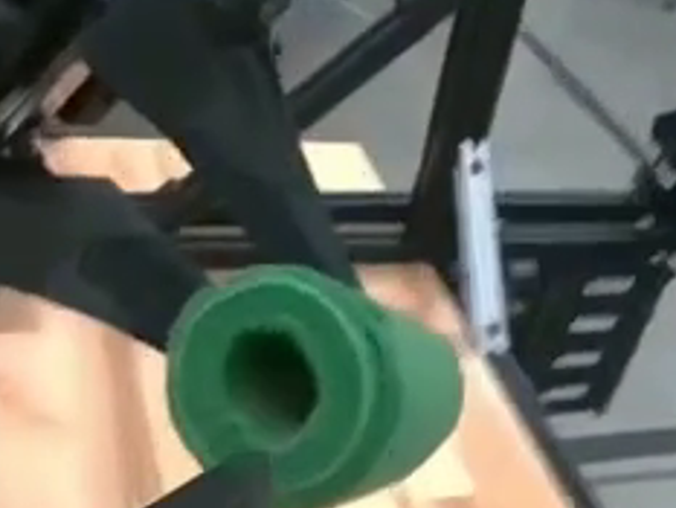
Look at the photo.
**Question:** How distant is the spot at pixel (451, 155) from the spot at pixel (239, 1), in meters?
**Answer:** 0.526

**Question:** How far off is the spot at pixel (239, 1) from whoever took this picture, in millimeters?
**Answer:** 173

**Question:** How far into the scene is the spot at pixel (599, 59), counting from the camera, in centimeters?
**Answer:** 346.3

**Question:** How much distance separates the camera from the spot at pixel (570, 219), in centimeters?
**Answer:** 79.8

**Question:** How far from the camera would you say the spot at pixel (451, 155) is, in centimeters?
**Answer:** 68.9

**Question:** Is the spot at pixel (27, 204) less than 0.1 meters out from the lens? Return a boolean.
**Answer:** false

